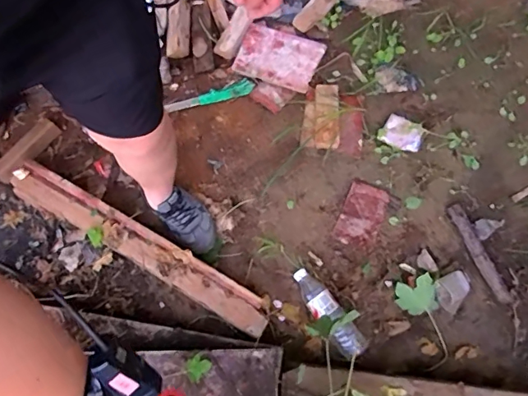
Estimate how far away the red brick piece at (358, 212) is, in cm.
117.6
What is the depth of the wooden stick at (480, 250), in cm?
113.4
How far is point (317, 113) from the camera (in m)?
1.266
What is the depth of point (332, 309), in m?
1.037
